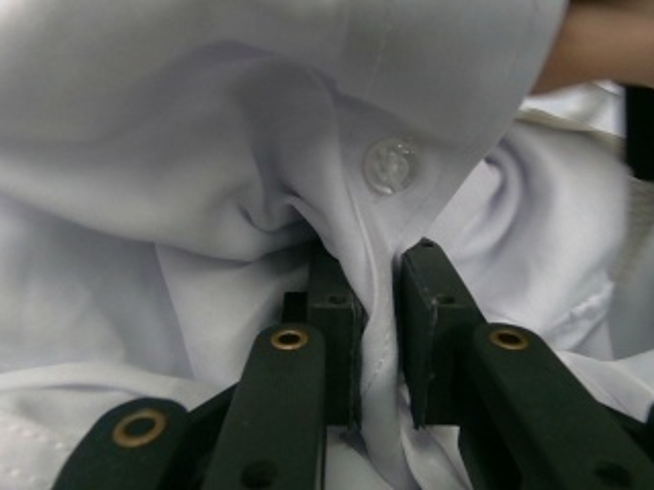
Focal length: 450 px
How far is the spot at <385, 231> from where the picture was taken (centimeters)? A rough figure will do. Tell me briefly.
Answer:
Looks like 9 cm.
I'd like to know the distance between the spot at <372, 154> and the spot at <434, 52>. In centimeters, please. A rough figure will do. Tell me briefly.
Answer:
I get 2 cm.
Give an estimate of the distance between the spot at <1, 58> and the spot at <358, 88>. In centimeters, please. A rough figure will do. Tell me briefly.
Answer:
Somewhere around 6 cm.
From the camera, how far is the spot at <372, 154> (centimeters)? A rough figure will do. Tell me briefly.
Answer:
The camera is 9 cm from the spot at <372, 154>.
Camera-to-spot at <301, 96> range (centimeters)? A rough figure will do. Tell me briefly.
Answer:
Looks like 8 cm.
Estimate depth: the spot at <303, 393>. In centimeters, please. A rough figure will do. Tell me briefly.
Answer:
Around 6 cm.
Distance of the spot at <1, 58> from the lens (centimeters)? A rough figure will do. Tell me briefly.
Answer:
Maybe 7 cm.
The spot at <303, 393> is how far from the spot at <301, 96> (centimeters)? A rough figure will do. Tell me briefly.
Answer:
Roughly 5 cm in a straight line.
